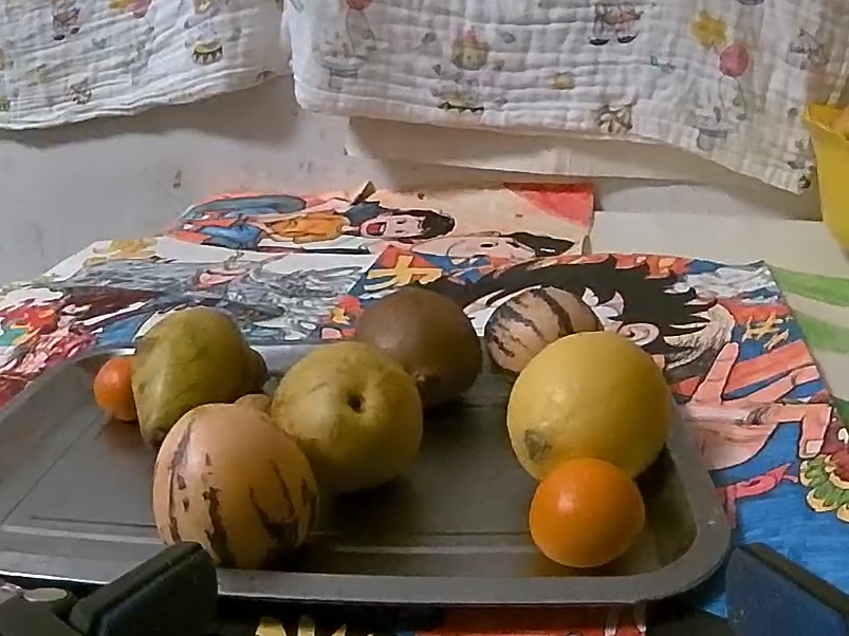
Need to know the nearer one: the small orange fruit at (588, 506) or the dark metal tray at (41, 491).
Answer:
small orange fruit
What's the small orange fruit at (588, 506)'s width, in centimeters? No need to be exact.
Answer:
3
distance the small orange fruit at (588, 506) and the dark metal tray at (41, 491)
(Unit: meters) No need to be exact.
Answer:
0.21
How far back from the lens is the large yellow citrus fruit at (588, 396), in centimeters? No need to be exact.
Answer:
26
